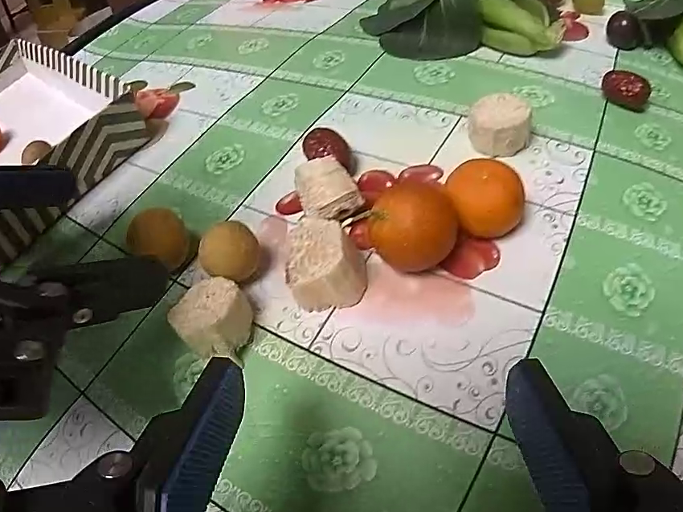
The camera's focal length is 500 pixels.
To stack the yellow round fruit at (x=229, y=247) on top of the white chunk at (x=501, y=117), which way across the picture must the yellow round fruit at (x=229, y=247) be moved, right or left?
Right.
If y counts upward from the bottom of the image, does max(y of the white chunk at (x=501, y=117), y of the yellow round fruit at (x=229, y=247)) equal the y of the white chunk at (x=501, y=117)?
Yes.
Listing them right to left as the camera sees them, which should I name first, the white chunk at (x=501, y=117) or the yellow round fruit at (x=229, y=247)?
The white chunk.
